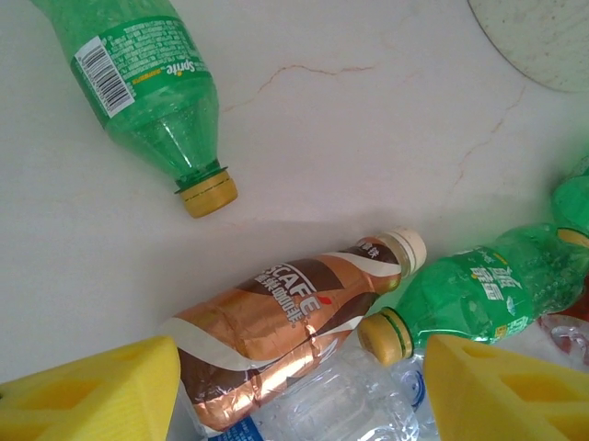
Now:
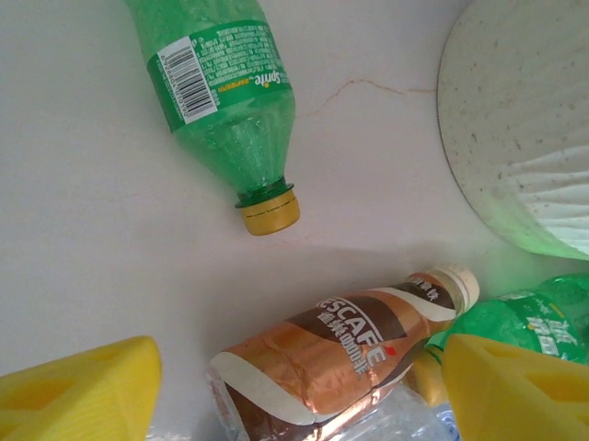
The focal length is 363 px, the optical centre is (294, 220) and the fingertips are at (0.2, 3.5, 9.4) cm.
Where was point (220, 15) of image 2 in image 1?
[127, 14]
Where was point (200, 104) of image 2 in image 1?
[118, 97]
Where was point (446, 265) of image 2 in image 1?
[394, 228]
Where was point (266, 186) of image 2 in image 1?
[199, 169]
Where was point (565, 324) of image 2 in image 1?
[508, 270]
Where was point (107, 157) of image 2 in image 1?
[50, 160]
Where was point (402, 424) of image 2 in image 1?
[354, 380]
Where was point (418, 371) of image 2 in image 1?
[370, 332]
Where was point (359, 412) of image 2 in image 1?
[304, 365]
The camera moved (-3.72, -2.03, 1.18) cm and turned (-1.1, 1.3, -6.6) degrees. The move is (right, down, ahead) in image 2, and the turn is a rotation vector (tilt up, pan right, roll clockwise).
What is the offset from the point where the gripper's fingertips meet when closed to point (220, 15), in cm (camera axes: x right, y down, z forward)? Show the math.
Match in image 1: (127, 14)
Lens distortion: small
With the camera's turn undone = (127, 14) rotated by (1.1, -1.3, 6.6) degrees = (141, -16)
Shift in x = 141 - 220 = -79 px
Pixels from centre = 141 - 294 = -153 px
Depth = (focal length * move right - pixels from centre * move ahead) / shift = (363 * (-3.72) - (-153) * 1.18) / (-79) = (-1350.36 - (-180.54)) / (-79) = -1169.82 / (-79) = 14.8 cm
Right of the camera = (x - centre x) * depth / focal length = (220 - 294) * 14.8 / 363 = -3.0 cm
Down from the camera = (y - centre y) * depth / focal length = (15 - 220) * 14.8 / 363 = -8.4 cm
Offset = (right, down, depth) - fingertips = (-3.0, -8.4, 14.8) - (0.2, 3.5, 9.4) = (-3.2, -11.9, 5.4) cm
Between the fingers? no
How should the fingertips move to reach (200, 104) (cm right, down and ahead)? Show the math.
Match in image 1: (118, 97)
Lens distortion: small
With the camera's turn undone = (118, 97) rotated by (1.1, -1.3, 6.6) degrees = (122, 67)
Shift in x = 122 - 200 = -78 px
Pixels from centre = 122 - 294 = -172 px
Depth = (focal length * move right - pixels from centre * move ahead) / shift = (363 * (-3.72) - (-172) * 1.18) / (-78) = (-1350.36 - (-202.96)) / (-78) = -1147.4 / (-78) = 14.7 cm
Right of the camera = (x - centre x) * depth / focal length = (200 - 294) * 14.7 / 363 = -3.8 cm
Down from the camera = (y - centre y) * depth / focal length = (104 - 220) * 14.7 / 363 = -4.7 cm
Offset = (right, down, depth) - fingertips = (-3.8, -4.7, 14.7) - (0.2, 3.5, 9.4) = (-4.0, -8.2, 5.3) cm
Between the fingers? no
